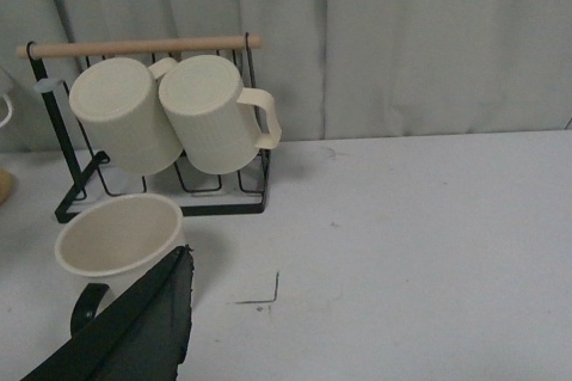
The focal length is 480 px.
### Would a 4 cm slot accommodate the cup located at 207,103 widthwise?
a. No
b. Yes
a.

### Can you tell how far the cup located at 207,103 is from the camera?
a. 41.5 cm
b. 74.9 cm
a.

